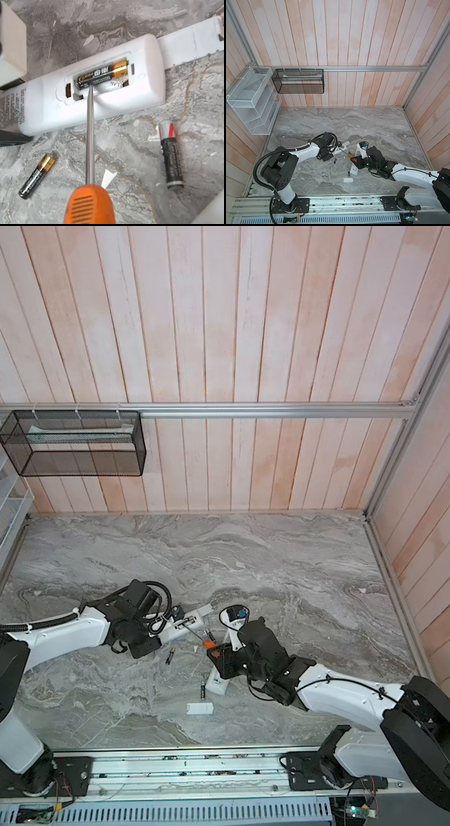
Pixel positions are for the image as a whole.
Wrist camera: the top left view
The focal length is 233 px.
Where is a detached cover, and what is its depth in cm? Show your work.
Position in the image: (193, 44)
Edges: (188, 26), (198, 58)
Size in pixels = √((198 − 188)² + (58 − 26)²) = 34 px
Physical size ≈ 2.5 cm
Depth = focal length × physical size / size in pixels = 233 × 2.5 / 34 = 17.1 cm
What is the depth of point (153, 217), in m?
0.15
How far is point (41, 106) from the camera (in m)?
0.20
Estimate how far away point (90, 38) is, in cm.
22.6
